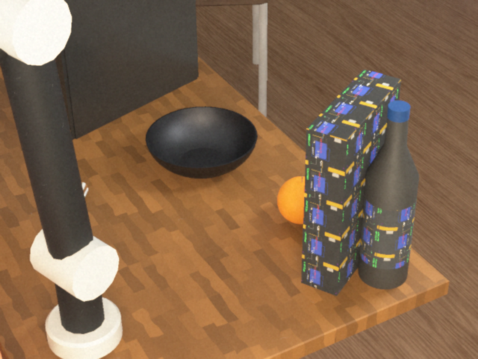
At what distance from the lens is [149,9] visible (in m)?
1.82

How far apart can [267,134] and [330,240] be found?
45.6 centimetres

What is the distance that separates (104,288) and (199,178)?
407 mm

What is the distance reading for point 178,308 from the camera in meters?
1.45

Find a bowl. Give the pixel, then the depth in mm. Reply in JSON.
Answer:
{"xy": [201, 141], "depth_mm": 1799}

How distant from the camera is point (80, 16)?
1708 millimetres

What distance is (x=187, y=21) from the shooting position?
1.91 meters

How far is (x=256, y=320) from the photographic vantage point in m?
1.43

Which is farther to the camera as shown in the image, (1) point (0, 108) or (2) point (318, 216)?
(1) point (0, 108)

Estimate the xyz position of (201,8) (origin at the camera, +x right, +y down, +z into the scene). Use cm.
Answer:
(-15.9, -71.8, 410.6)

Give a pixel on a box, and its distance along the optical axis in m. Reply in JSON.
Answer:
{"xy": [341, 178], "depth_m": 1.341}

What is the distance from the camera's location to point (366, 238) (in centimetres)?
144.4

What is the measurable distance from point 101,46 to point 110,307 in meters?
0.57

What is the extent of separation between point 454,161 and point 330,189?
74.93 inches

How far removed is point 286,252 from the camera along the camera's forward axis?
1551mm

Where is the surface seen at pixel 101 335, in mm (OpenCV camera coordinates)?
(-191, 216, 1356)

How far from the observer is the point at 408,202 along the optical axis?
1390 mm

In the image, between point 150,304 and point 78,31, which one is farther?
point 78,31

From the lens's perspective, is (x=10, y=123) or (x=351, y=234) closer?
(x=351, y=234)
